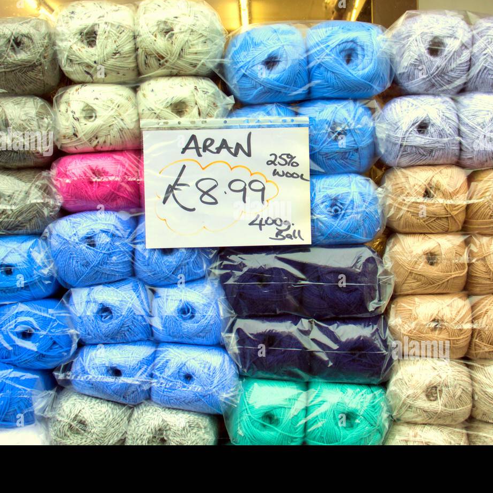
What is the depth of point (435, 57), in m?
1.09
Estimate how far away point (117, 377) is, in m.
1.12
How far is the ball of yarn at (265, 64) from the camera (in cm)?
109.0
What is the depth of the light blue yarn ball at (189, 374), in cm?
111.1
